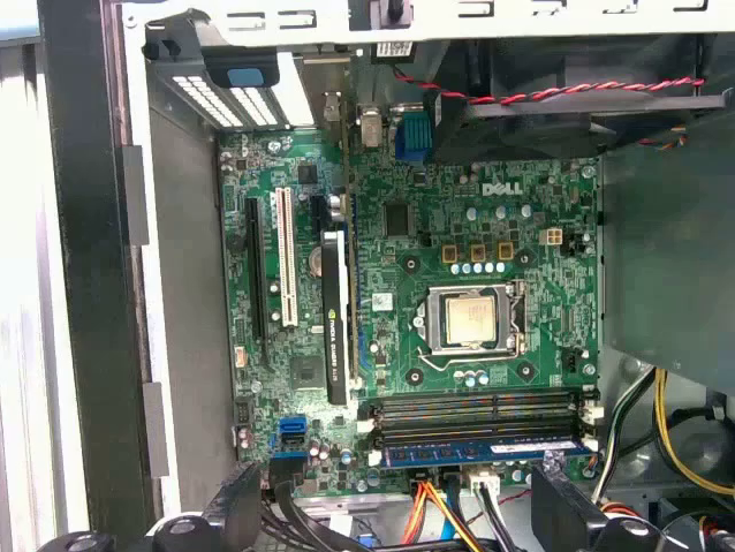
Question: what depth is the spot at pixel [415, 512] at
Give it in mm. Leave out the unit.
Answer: 275

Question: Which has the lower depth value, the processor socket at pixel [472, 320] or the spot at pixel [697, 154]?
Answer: spot at pixel [697, 154]

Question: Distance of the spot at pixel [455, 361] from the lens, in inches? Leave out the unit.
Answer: 11.7

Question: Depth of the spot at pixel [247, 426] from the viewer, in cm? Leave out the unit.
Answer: 29.0

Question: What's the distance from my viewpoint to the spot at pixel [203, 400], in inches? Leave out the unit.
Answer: 9.0

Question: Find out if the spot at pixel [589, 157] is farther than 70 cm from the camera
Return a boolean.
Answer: False

